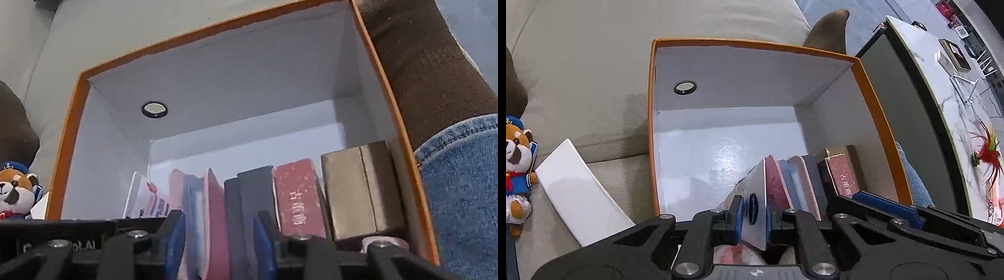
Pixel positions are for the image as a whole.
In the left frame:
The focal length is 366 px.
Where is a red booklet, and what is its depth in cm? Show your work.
Location: (299, 197)
Endpoints: (274, 203), (321, 197)
Apparent size = √((321 - 274)² + (203 - 197)²) = 47 px
Real size ≈ 2.5 cm
Depth = focal length × real size / apparent size = 366 × 2.5 / 47 = 19.5 cm
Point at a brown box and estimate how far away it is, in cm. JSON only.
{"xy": [366, 190], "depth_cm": 19.3}
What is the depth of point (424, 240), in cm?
13.1
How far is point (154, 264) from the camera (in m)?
0.091
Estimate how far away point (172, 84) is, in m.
0.283
